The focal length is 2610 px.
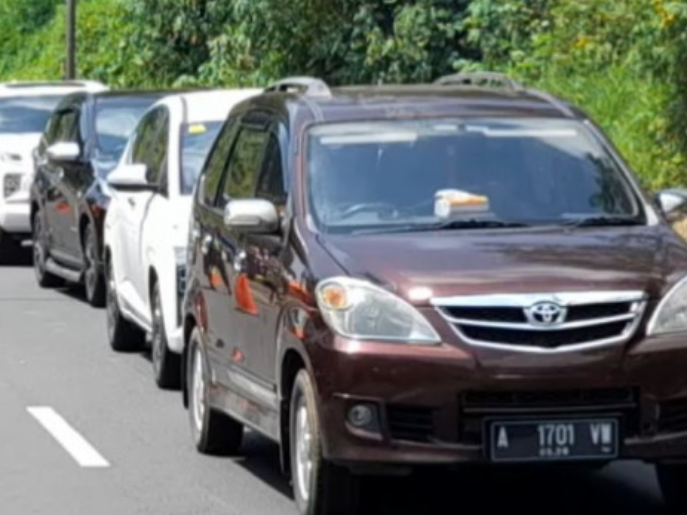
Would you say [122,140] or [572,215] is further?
[122,140]

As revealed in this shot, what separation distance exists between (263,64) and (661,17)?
1337cm

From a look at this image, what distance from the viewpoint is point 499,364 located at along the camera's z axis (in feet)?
34.3

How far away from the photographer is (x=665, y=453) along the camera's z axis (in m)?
10.7

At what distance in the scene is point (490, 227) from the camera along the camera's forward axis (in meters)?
11.5

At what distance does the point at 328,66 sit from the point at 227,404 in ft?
69.6

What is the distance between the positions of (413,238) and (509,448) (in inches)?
47.0

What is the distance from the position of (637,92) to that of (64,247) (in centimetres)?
606

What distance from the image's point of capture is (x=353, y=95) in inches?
494

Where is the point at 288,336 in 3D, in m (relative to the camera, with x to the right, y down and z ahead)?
(-0.23, 0.33, 11.10)

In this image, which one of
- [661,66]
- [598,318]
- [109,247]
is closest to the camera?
[598,318]

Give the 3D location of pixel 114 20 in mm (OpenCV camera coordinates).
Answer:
(-4410, -4580, 50418)

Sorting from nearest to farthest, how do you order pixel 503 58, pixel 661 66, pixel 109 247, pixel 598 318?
pixel 598 318
pixel 109 247
pixel 661 66
pixel 503 58

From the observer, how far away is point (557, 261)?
429 inches

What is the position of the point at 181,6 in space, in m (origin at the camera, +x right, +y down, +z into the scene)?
(-2.29, -3.55, 37.00)

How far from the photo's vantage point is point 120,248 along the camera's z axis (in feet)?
57.8

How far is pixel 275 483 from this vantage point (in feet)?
40.3

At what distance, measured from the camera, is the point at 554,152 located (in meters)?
12.0

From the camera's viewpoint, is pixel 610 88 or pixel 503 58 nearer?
pixel 610 88

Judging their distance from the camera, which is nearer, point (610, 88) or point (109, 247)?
point (109, 247)

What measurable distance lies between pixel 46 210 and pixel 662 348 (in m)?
12.7

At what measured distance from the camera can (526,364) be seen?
34.4ft

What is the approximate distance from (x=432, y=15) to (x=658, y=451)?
69.2 ft
